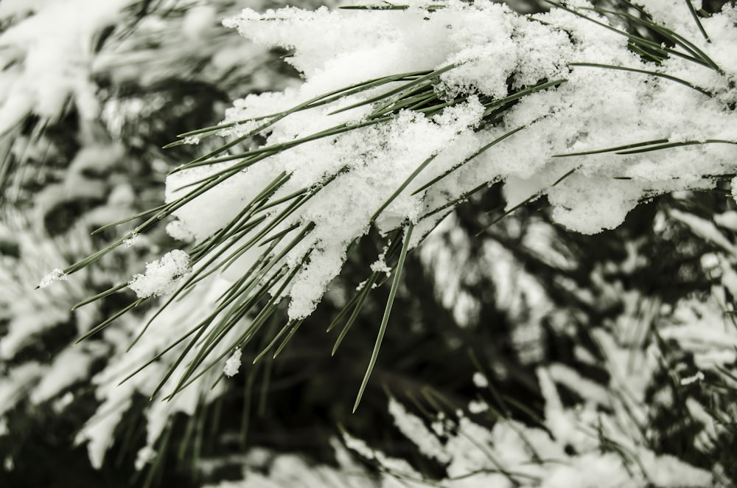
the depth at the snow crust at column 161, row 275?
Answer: Approximately 259 mm
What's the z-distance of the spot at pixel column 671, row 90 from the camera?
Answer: Approximately 275 mm
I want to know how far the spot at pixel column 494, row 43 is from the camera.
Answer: Approximately 266 mm
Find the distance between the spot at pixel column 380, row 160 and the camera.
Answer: Approximately 263 mm
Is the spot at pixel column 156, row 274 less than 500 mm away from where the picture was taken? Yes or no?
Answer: Yes
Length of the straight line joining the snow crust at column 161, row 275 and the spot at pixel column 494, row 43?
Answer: Approximately 147 mm
